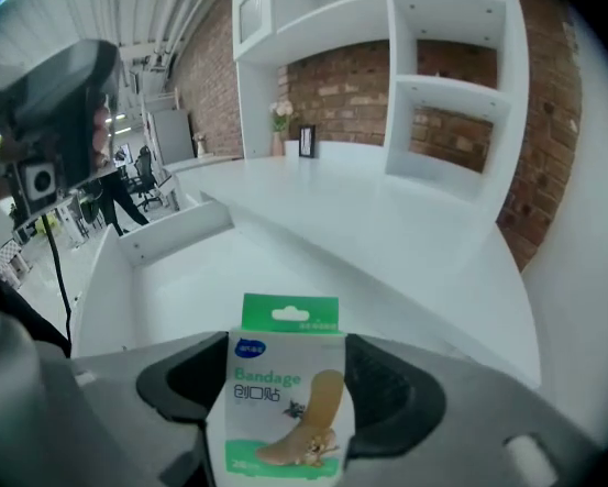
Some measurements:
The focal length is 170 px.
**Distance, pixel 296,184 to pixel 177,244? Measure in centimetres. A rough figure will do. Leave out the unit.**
32

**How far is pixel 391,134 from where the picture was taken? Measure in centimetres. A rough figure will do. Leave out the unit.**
36

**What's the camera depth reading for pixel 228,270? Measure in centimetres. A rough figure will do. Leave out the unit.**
29

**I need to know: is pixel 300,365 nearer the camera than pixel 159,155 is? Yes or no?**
Yes.

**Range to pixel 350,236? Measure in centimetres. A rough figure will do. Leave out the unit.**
17

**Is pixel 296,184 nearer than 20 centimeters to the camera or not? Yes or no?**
No.

